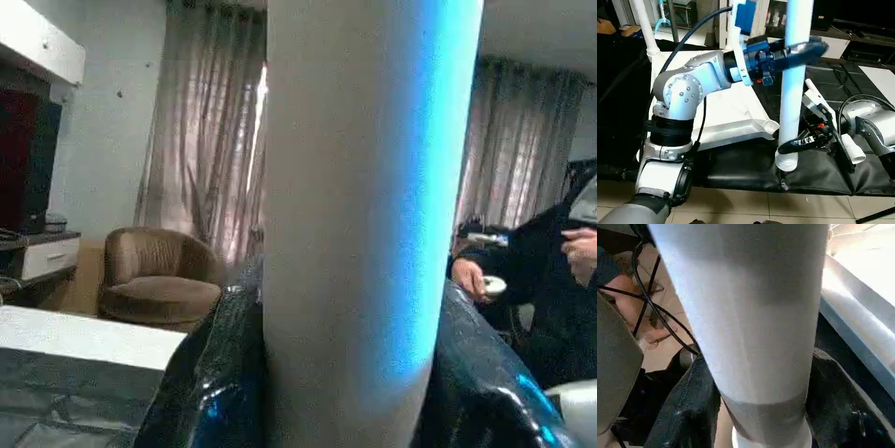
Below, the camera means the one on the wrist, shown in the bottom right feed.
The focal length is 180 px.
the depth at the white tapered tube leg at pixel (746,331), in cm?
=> 4.8 centimeters.
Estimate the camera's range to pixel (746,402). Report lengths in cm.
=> 6.8 centimeters.
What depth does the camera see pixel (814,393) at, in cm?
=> 7.9 centimeters.
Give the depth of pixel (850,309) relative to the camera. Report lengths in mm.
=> 207 millimeters.
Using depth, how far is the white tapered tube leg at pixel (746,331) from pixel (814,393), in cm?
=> 4.9 centimeters.
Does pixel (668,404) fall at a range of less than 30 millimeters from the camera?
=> Nope.
